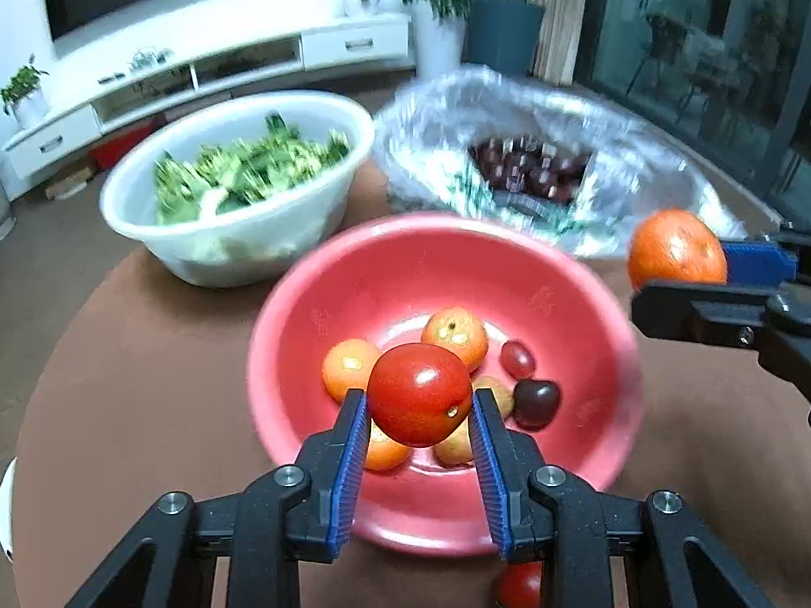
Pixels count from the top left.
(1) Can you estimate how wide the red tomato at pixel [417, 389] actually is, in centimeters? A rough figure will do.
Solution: Approximately 3 cm.
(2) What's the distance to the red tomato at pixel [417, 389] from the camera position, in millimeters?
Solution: Approximately 104 mm.
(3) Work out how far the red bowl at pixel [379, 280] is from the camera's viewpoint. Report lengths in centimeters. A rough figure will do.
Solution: Approximately 25 cm.
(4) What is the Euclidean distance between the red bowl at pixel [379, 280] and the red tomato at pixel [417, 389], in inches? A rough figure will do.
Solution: Approximately 6 in.
